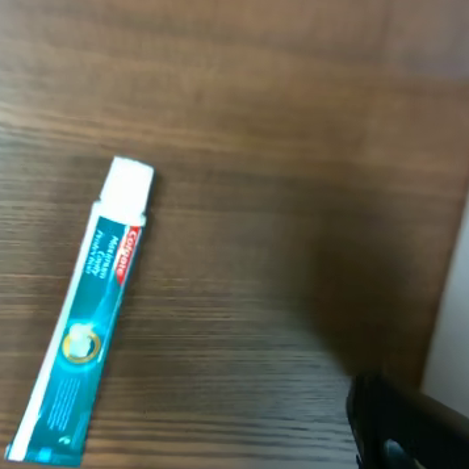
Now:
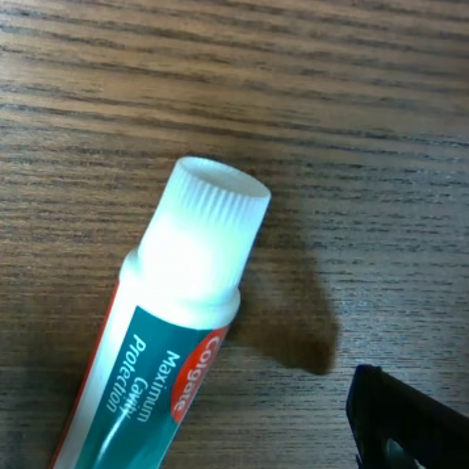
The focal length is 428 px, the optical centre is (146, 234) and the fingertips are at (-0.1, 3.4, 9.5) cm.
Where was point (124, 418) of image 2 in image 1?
[93, 276]
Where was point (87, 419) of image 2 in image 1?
[75, 283]
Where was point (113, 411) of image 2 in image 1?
[88, 273]
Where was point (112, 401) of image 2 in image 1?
[88, 267]
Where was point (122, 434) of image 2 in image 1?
[92, 287]
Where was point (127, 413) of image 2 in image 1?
[94, 272]
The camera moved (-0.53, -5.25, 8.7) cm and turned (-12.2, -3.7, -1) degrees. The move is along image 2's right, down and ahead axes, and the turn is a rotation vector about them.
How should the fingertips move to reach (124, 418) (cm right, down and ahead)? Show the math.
Match in image 1: (93, 276)
Lens distortion: small
Without the rotation = (93, 276) rotated by (12.2, 3.7, 1) degrees = (121, 184)
Disparity in y = 184 - 418 = -234 px
Pixels from centre = 184 - 234 = -50 px
Depth = (focal length * move down - pixels from centre * move ahead) / disparity = (428 * (-5.25) - (-50) * 8.7) / (-234) = (-2247 - (-435)) / (-234) = -1812 / (-234) = 7.7 cm
Right of the camera = (x - centre x) * depth / focal length = (124 - 146) * 7.7 / 428 = -0.4 cm
Down from the camera = (y - centre y) * depth / focal length = (418 - 234) * 7.7 / 428 = 3.3 cm
From the fingertips = (right, down, depth) - fingertips = (-0.4, 3.3, 7.7) - (-0.1, 3.4, 9.5) = (-0.3, -0.1, -1.8) cm
Between the fingers? yes
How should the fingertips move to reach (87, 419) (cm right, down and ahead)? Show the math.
Match in image 1: (75, 283)
Lens distortion: small
Without the rotation = (75, 283) rotated by (12.2, 3.7, 1) degrees = (103, 190)
Disparity in y = 190 - 419 = -229 px
Pixels from centre = 190 - 234 = -44 px
Depth = (focal length * move down - pixels from centre * move ahead) / disparity = (428 * (-5.25) - (-44) * 8.7) / (-229) = (-2247 - (-382.8)) / (-229) = -1864.2 / (-229) = 8.1 cm
Right of the camera = (x - centre x) * depth / focal length = (87 - 146) * 8.1 / 428 = -1.1 cm
Down from the camera = (y - centre y) * depth / focal length = (419 - 234) * 8.1 / 428 = 3.5 cm
From the fingertips = (right, down, depth) - fingertips = (-1.1, 3.5, 8.1) - (-0.1, 3.4, 9.5) = (-1.0, 0.1, -1.4) cm
Between the fingers? yes
